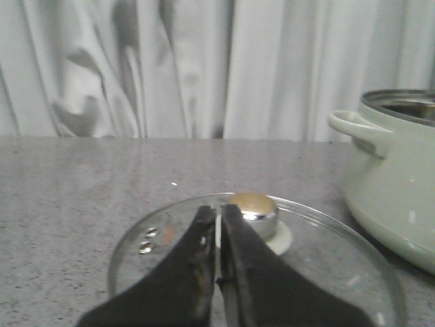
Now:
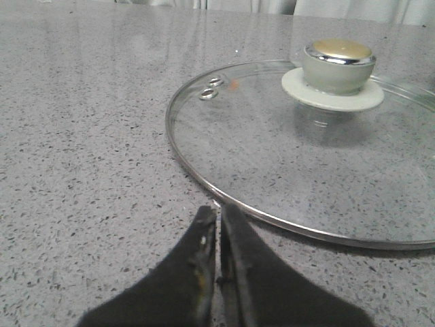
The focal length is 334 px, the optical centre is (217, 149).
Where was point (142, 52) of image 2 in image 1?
[85, 193]
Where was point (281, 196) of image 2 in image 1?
out of view
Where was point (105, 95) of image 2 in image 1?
[48, 252]
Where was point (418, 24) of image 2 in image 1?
[325, 140]
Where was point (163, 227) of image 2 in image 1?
out of view
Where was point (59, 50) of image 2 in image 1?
[2, 200]
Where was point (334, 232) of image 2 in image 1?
out of view
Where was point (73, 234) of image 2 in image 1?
out of view
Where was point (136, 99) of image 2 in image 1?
[79, 252]
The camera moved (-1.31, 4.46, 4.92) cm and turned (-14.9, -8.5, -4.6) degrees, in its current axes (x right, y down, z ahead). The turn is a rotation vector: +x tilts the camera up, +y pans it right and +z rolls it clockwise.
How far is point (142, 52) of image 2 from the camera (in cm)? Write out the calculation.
Same point in image 1: (85, 193)
Lens distortion: small
Corrected for the turn = (85, 193) rotated by (14.9, 8.5, 4.6) degrees = (140, 97)
Disparity in y = 97 - 52 = 45 px
Pixels from centre = 97 - 149 = -52 px
Depth = (focal length * move down - pixels from centre * move ahead) / disparity = (334 * 4.46 - (-52) * 4.92) / 45 = (1489.64 - (-255.84)) / 45 = 1745.48 / 45 = 38.8 cm
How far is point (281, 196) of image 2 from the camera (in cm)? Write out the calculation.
Same point in image 1: out of view, so can't triangulate
Estimated depth ~ 19.8 cm
